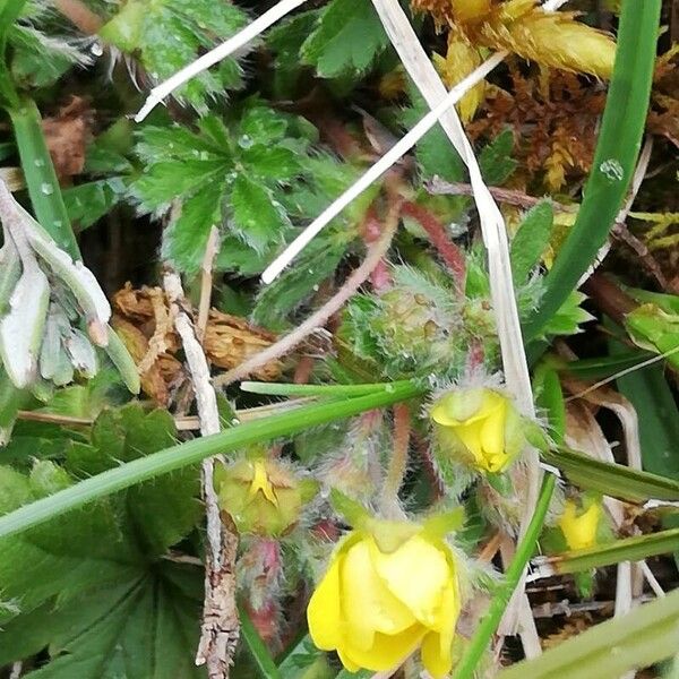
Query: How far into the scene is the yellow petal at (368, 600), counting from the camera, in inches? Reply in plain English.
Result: The estimated depth of the yellow petal at (368, 600) from the camera is 4.8 inches.
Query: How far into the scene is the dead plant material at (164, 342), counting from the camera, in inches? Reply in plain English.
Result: The estimated depth of the dead plant material at (164, 342) from the camera is 5.9 inches.
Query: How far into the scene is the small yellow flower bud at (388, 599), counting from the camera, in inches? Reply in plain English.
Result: The estimated depth of the small yellow flower bud at (388, 599) from the camera is 4.8 inches.
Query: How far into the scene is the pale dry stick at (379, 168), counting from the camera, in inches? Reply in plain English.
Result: The estimated depth of the pale dry stick at (379, 168) from the camera is 5.5 inches.
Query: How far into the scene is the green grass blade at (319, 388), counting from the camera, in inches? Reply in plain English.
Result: The estimated depth of the green grass blade at (319, 388) from the camera is 5.2 inches.
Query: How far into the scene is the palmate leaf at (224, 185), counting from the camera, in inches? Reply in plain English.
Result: The estimated depth of the palmate leaf at (224, 185) from the camera is 5.9 inches.
